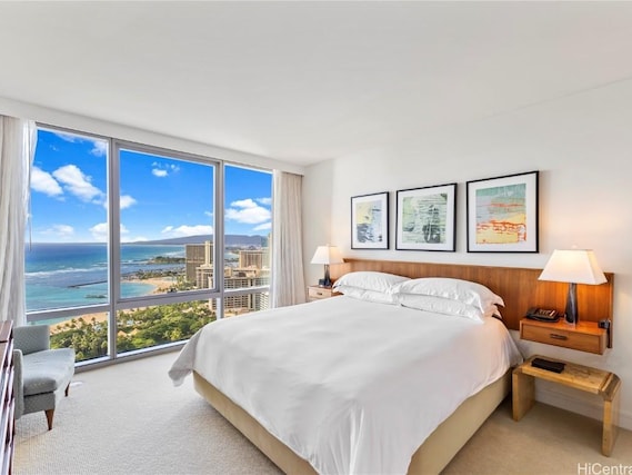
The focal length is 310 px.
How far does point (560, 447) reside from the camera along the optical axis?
213 cm

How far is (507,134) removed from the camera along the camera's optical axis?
2992 millimetres

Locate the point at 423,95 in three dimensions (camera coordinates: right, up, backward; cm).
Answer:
(92, 121, -266)

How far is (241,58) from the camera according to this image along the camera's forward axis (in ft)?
6.92

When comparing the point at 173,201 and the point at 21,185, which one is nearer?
the point at 21,185

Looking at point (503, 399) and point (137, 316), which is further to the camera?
point (137, 316)

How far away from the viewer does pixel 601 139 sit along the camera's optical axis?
2.51 m

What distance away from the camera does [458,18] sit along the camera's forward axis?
1.74 meters

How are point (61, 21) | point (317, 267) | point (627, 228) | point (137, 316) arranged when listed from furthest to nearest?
point (317, 267) → point (137, 316) → point (627, 228) → point (61, 21)

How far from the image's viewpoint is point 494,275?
300 cm

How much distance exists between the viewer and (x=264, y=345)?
2.10m

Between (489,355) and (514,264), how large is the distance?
1.03 m

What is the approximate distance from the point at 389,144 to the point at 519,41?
204cm

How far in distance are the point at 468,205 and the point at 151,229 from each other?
366cm

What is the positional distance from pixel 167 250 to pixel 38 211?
1.30 meters

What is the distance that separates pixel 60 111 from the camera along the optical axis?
9.78ft

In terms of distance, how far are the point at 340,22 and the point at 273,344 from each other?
2.02 m

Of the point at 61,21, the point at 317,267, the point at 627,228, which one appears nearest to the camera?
the point at 61,21

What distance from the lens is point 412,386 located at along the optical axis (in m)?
1.64

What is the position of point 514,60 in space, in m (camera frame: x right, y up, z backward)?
(1.37, 1.21, -2.14)

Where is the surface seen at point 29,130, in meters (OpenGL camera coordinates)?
(-2.69, 1.00, -2.89)

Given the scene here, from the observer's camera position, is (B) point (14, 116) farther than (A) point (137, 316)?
No

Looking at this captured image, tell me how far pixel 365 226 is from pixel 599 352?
2.58m
